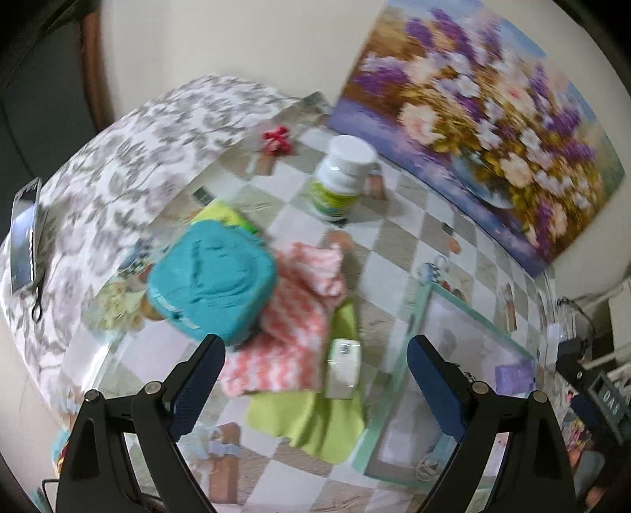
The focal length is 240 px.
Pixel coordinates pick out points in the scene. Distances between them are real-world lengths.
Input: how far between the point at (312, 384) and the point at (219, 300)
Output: It comes to 9.1 centimetres.
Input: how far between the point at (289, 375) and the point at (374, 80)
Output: It comes to 44.7 centimetres.
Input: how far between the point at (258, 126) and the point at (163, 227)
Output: It comes to 24.9 centimetres.
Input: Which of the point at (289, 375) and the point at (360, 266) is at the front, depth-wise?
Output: Closer: the point at (289, 375)
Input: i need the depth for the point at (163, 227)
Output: About 23.8 centimetres from the camera.
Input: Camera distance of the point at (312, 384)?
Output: It's about 16.7 centimetres away.
